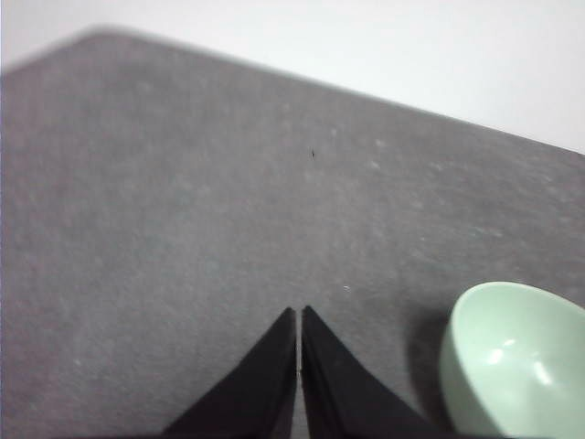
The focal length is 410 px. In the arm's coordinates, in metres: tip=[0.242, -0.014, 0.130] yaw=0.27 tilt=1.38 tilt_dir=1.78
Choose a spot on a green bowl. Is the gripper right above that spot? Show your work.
Green bowl: pixel (515, 362)
Going straight down, the gripper lands: below the picture
Error right in the picture ~ 0.178 m
Error up in the picture ~ 0.098 m
Picture right, in the arm's axes = (cos(yaw), sin(yaw)) = (cos(0.27), sin(0.27)) = (0.964, 0.267)
Picture up, in the arm's axes = (-sin(yaw), cos(yaw)) = (-0.267, 0.964)
Move = error right * picture right + error up * picture up = 0.178 * (0.964, 0.267) + 0.098 * (-0.267, 0.964) = (0.145, 0.142) m
Target = tip + move = (0.242, -0.014) + (0.145, 0.142) = (0.387, 0.128) m
Length of the move = sqrt(0.145**2 + 0.142**2) = 0.203 m
Lined up (within 0.02 m)? 0.203 >= 0.02, so no
